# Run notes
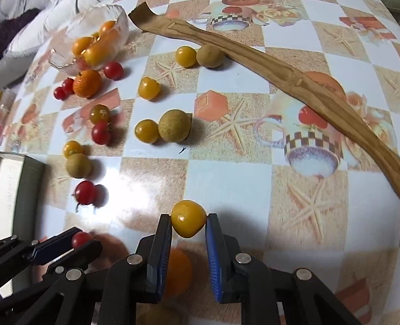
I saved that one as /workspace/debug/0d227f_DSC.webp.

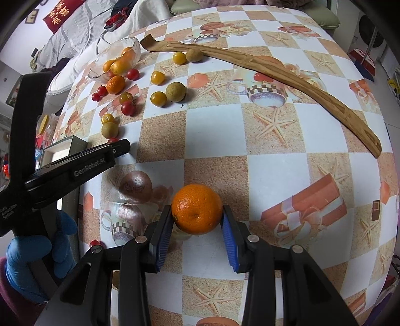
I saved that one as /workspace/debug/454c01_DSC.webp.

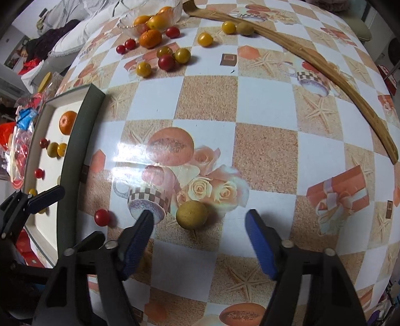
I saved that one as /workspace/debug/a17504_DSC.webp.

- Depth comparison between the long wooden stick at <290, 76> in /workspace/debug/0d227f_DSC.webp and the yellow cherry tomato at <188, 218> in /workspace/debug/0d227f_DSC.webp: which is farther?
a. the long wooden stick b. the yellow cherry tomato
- a
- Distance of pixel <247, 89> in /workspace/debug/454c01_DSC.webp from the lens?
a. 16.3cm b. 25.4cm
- a
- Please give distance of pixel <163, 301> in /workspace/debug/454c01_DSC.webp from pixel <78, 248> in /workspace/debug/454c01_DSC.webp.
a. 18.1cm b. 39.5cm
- a
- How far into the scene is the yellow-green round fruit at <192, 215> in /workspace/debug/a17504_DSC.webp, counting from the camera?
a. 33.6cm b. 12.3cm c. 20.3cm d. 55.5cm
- b
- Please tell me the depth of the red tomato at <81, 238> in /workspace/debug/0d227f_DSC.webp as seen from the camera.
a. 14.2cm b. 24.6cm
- a
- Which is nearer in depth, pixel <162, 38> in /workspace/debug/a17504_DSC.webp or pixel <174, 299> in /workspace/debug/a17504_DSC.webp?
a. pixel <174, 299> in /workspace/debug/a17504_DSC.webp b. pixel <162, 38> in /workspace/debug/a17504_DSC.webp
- a
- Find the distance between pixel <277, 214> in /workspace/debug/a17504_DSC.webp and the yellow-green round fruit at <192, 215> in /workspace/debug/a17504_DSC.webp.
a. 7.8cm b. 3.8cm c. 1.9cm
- a
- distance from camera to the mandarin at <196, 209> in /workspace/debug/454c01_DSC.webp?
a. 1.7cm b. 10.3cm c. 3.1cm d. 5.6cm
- b
